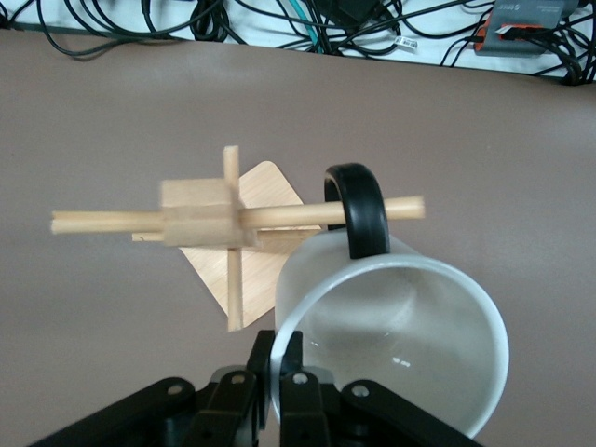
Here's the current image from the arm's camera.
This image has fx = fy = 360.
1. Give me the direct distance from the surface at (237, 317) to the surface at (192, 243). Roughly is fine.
About 112 mm.
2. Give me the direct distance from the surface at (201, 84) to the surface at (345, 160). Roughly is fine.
About 219 mm.
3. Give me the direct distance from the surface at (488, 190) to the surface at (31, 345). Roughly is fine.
About 628 mm.
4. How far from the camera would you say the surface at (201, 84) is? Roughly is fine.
About 482 mm.
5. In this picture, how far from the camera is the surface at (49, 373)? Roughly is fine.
About 445 mm.
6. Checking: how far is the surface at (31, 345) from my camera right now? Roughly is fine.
About 446 mm.
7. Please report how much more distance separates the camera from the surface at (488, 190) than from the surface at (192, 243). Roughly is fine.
About 357 mm.
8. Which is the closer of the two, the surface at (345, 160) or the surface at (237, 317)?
The surface at (237, 317).
